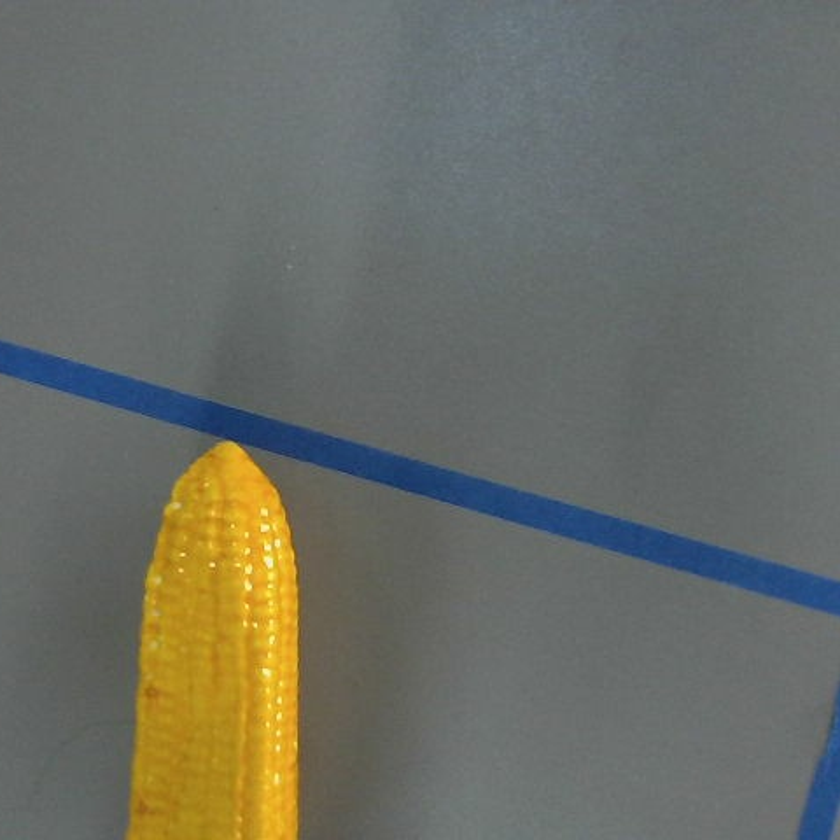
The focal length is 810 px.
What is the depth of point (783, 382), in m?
0.24
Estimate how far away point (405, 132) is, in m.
0.25
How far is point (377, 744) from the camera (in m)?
0.25
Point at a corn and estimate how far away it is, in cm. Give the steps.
Pixel: (216, 774)
Opposite edges: (140, 641), (296, 641)
Size in pixels = 296 - 140 = 156 px
Real size ≈ 4.2 cm
Depth = focal length × real size / size in pixels = 810 × 4.2 / 156 = 21.8 cm
